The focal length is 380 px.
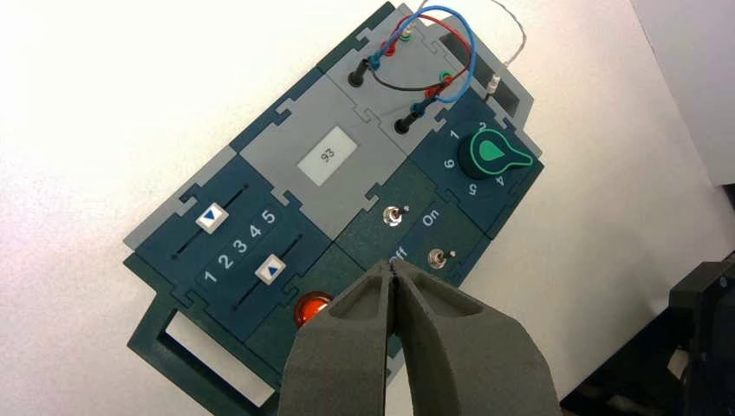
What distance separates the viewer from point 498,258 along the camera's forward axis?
1.445ft

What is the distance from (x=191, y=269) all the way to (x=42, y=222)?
13.0 centimetres

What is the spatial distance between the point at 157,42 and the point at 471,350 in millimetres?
374

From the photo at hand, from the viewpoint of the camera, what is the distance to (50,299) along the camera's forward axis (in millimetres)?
278

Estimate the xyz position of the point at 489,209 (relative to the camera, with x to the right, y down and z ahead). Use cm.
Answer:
(11.4, -0.2, 34.9)

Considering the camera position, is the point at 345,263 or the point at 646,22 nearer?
the point at 345,263

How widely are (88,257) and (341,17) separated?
31.3 cm

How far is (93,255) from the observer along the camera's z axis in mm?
288

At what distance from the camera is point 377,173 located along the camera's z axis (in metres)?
0.321

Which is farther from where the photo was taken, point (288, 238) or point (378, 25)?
point (378, 25)

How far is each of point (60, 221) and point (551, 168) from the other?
1.700 ft

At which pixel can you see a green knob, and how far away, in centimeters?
(497, 154), 33.4 centimeters

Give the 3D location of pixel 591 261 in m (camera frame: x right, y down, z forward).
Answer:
(0.293, 0.065, 0.486)

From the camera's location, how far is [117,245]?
0.963ft

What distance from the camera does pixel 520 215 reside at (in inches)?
18.02

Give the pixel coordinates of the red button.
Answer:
(311, 309)

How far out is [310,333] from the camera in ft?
0.213

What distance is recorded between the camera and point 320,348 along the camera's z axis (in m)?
0.062

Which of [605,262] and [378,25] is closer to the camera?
[378,25]
